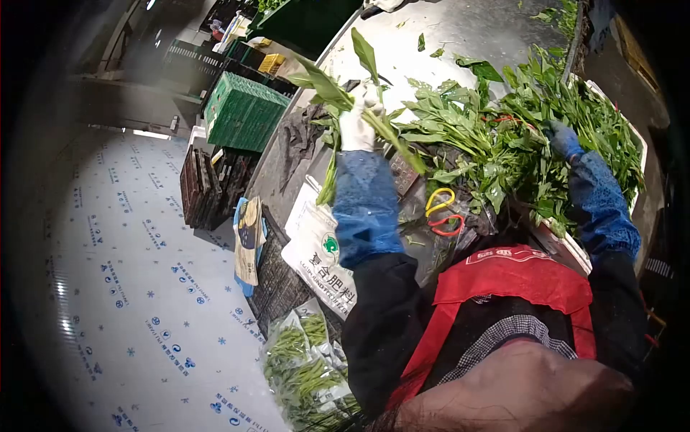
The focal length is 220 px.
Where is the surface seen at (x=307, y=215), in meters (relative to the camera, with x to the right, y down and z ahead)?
(-0.173, -0.002, 1.011)

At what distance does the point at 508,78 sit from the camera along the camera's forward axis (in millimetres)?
478

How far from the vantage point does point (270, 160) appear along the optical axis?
123.9 cm

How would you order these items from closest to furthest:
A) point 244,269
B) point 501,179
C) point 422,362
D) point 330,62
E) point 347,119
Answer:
point 422,362 < point 347,119 < point 501,179 < point 330,62 < point 244,269

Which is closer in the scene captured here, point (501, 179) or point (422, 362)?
point (422, 362)

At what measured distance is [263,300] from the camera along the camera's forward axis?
3.829 ft

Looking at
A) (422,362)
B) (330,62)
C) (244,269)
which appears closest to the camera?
(422,362)

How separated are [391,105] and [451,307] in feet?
2.434

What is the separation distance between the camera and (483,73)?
0.533 m

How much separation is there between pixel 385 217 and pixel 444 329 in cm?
23.1

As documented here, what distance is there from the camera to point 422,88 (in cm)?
67.6

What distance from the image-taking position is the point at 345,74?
2.959 ft

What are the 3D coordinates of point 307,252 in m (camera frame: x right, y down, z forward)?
(-0.166, 0.162, 0.973)

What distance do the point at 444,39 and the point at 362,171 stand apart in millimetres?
772

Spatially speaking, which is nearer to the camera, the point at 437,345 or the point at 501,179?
the point at 437,345

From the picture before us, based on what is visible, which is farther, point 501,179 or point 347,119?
point 501,179

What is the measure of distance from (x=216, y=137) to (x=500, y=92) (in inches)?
60.85

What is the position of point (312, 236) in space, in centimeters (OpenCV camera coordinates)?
(-14.3, 9.3, 98.5)

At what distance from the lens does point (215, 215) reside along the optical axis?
5.387ft

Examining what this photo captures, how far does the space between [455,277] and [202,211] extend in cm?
177.5

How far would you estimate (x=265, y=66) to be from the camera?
2.885 meters

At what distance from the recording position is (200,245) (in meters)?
1.547

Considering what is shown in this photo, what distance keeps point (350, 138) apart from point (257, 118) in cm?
120.6
